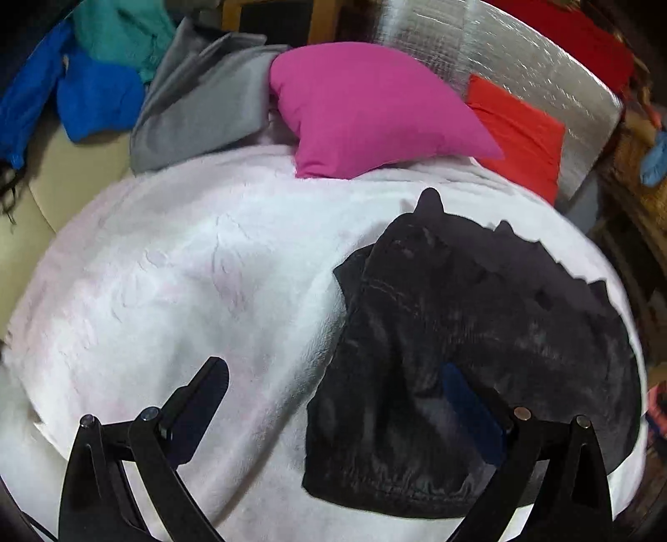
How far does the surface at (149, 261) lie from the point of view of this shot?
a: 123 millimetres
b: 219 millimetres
b
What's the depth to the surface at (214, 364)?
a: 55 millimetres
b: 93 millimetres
b
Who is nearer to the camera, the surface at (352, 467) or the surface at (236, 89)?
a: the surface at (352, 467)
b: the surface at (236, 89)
a
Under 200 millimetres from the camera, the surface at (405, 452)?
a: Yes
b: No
a
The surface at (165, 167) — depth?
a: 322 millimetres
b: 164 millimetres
a
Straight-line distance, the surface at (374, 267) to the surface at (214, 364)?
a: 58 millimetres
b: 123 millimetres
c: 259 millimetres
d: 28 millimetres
b
